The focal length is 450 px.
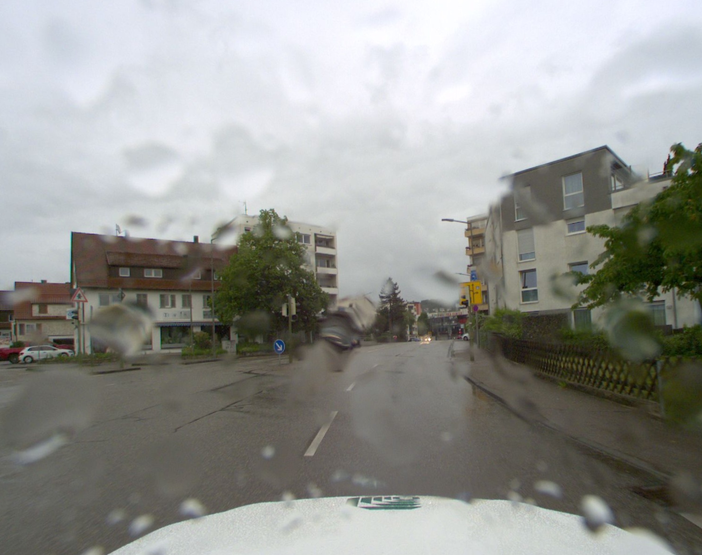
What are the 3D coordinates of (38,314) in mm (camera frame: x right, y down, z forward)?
(-40433, 5053, 61125)

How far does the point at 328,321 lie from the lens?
2235 inches

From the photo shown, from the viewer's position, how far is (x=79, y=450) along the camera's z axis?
19.8 ft

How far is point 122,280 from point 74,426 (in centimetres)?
4213

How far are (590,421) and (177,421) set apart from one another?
6.82 meters

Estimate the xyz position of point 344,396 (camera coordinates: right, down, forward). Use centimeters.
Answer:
(-13, 270, 1013)

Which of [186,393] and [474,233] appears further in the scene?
[474,233]

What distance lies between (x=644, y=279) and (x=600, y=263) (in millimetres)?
1052

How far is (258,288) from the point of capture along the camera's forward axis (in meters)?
46.6

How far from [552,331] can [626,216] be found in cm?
979

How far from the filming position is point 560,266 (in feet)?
95.4

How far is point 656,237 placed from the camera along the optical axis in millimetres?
9485

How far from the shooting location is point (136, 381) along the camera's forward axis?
16.5 metres

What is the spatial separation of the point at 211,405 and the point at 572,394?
24.5 ft

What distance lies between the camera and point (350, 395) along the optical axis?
34.8 ft

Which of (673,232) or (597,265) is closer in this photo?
(673,232)

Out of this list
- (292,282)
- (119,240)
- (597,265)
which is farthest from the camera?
(119,240)

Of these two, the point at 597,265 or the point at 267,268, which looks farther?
the point at 267,268

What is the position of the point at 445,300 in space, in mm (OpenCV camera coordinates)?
(6392, 1584, 29780)

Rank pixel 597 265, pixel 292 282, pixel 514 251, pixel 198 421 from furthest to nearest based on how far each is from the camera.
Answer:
pixel 292 282 → pixel 514 251 → pixel 597 265 → pixel 198 421

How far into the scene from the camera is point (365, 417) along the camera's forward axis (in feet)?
24.9

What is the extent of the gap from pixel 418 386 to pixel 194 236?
49.0 metres

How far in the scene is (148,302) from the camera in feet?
154
